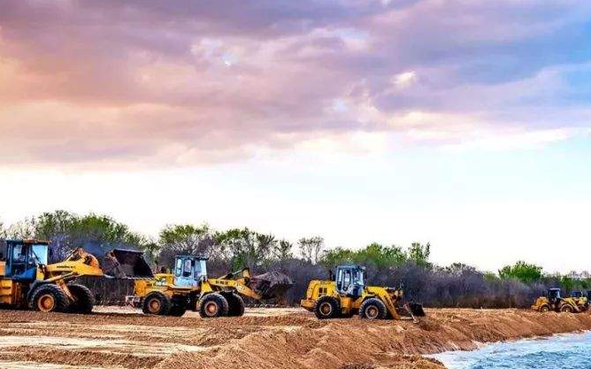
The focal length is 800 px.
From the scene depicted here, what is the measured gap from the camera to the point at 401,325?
103 feet

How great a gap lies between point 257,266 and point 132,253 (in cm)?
4181

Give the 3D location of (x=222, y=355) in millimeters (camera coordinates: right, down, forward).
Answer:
(-1140, 2683, 12562)

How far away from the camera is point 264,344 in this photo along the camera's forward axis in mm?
16310

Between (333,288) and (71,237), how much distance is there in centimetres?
3529

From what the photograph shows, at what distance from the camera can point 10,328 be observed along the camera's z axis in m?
22.5

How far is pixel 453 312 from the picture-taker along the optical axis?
54.8m

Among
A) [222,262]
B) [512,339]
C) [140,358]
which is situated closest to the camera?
[140,358]

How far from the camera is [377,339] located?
80.6ft

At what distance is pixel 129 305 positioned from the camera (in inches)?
1866

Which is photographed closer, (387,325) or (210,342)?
(210,342)

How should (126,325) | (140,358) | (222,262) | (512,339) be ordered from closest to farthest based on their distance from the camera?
1. (140,358)
2. (126,325)
3. (512,339)
4. (222,262)

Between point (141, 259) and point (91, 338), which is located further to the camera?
point (141, 259)

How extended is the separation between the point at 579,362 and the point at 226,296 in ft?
49.2

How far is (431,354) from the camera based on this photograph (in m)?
27.9

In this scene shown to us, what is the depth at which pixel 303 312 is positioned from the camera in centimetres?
4234

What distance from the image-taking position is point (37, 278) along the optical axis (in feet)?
106

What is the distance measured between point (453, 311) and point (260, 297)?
25649 mm

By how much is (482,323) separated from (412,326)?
10.1 m

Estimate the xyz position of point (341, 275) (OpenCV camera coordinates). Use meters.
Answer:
(2.14, 4.20, 36.53)

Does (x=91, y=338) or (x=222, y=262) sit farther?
(x=222, y=262)

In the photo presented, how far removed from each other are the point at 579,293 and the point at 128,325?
54273 mm

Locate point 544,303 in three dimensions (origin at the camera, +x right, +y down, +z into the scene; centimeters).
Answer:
(2090, 997, 6562)
